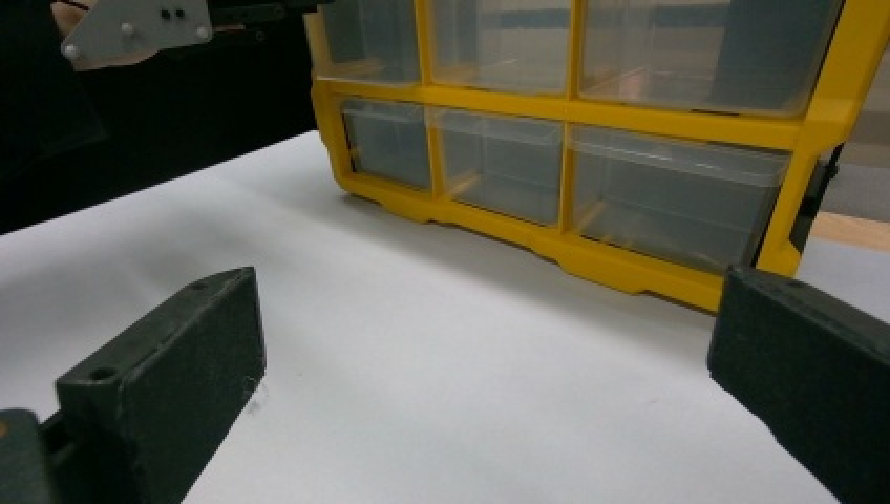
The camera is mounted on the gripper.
How much does the box at x=674, y=196 measure along its longest side? Answer in a sentence. It's about 11.0 cm long.
Estimate how far from the lens the organiser at x=603, y=131 is. Tell me briefly. Approximately 27.2 cm.
How distant is the organiser at x=603, y=131 from the box at x=674, y=196? Tell me briefly. Roughly 5.7 cm in a straight line.
